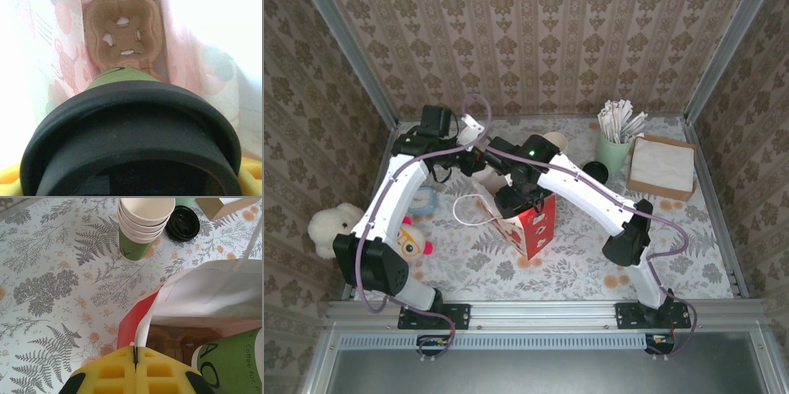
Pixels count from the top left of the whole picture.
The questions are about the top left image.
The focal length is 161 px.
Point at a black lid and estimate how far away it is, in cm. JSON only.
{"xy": [131, 135], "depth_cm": 4.8}
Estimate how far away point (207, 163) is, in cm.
4.9
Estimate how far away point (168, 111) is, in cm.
5.8
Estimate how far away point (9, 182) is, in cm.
6.0
